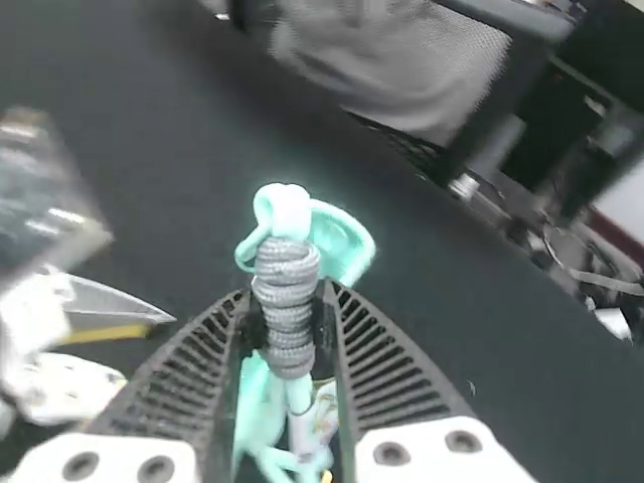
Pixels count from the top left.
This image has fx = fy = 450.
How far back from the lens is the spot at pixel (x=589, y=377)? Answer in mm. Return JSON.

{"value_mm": 391}

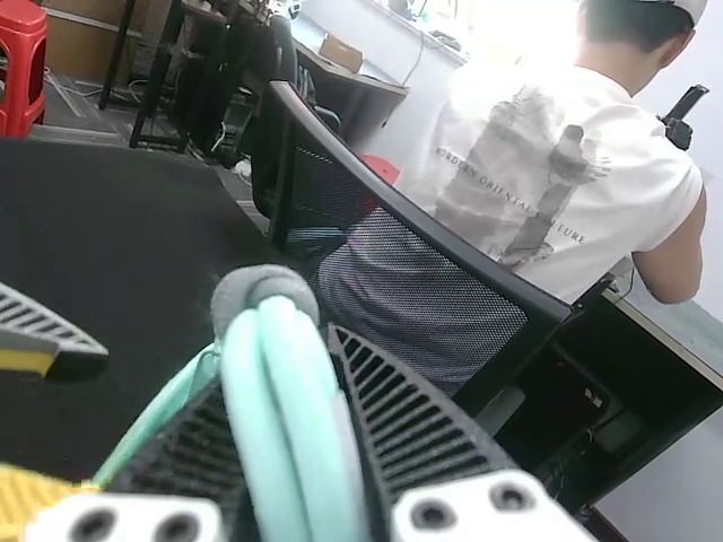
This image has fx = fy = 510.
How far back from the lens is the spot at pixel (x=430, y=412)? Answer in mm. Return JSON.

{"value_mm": 95}

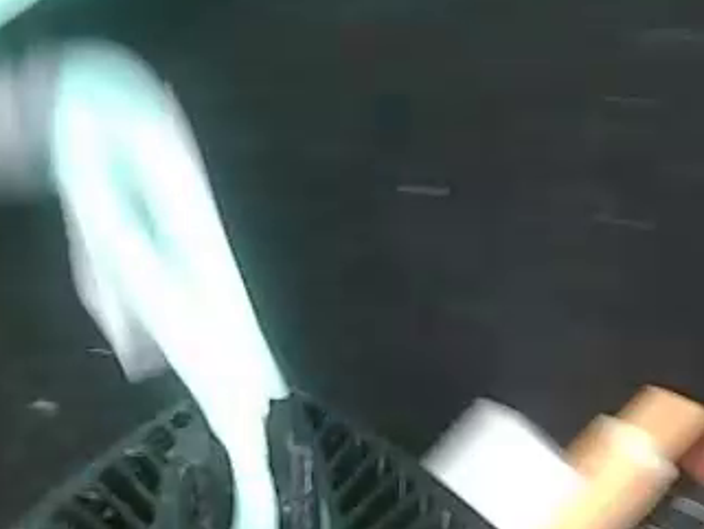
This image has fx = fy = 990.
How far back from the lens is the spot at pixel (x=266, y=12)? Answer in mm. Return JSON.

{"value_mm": 151}

